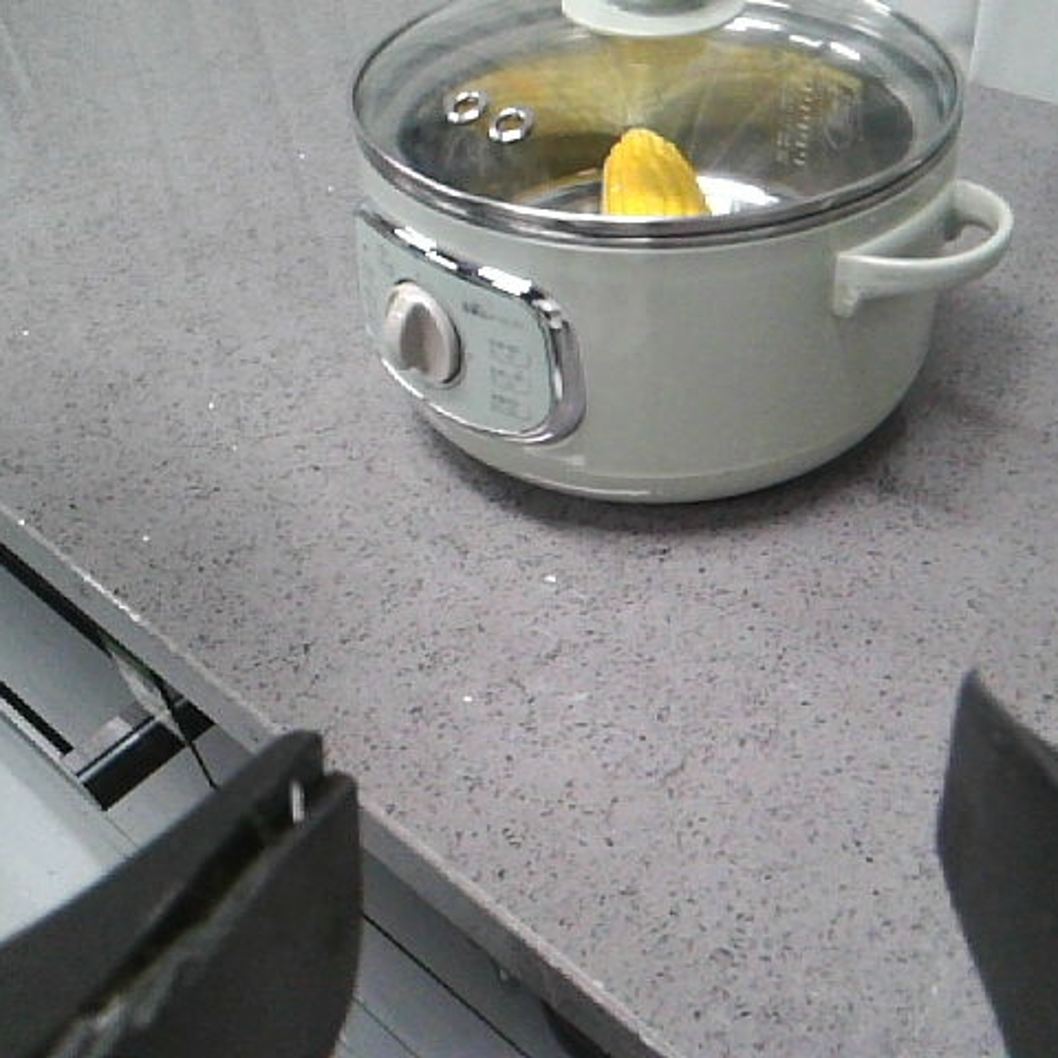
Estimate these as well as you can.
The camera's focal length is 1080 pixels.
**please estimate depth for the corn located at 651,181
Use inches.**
18.5

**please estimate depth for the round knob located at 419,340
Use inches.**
15.7

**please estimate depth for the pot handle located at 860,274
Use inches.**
14.4

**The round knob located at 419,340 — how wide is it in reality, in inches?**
1.1

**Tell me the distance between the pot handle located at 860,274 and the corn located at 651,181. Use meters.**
0.139

